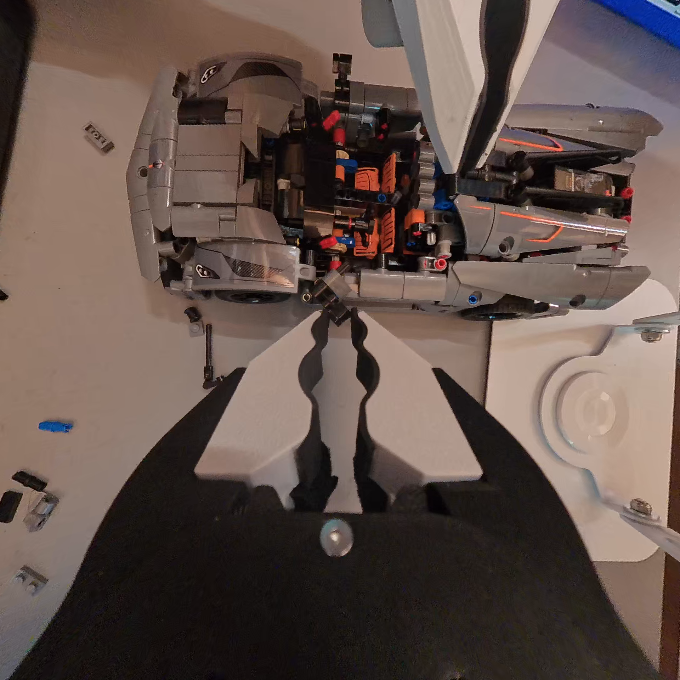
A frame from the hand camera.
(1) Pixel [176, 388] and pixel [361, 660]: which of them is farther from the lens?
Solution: pixel [176, 388]
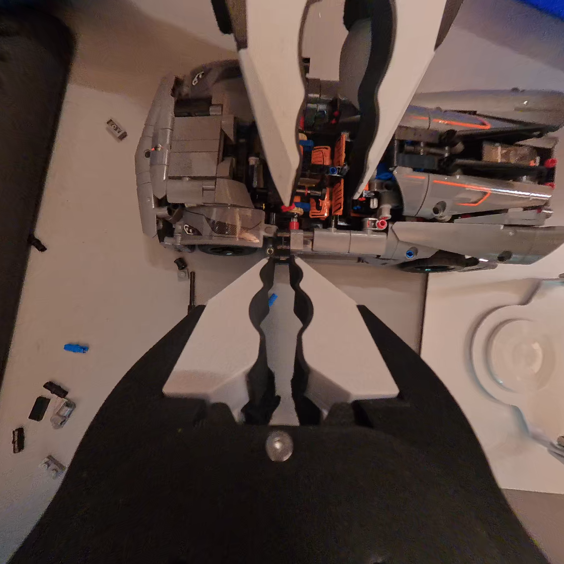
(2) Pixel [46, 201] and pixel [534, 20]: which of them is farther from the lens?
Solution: pixel [534, 20]
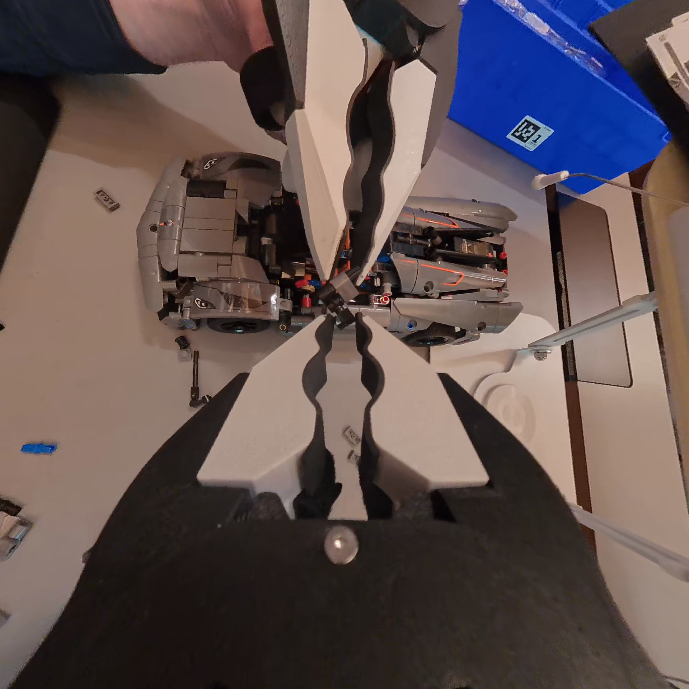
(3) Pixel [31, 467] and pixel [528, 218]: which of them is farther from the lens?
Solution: pixel [528, 218]
